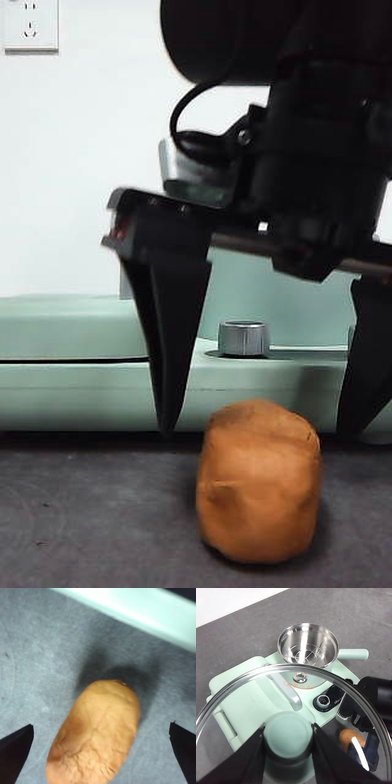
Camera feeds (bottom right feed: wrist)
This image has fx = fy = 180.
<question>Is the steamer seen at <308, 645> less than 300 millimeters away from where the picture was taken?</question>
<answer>No</answer>
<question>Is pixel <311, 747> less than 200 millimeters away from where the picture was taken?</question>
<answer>Yes</answer>
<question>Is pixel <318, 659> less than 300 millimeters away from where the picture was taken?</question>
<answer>No</answer>
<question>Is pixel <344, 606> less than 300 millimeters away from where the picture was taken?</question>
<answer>No</answer>
